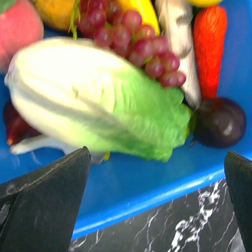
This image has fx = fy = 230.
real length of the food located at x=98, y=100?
0.149 metres.
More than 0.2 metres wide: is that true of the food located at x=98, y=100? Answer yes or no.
No.
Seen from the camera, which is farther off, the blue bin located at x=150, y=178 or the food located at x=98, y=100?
The blue bin.
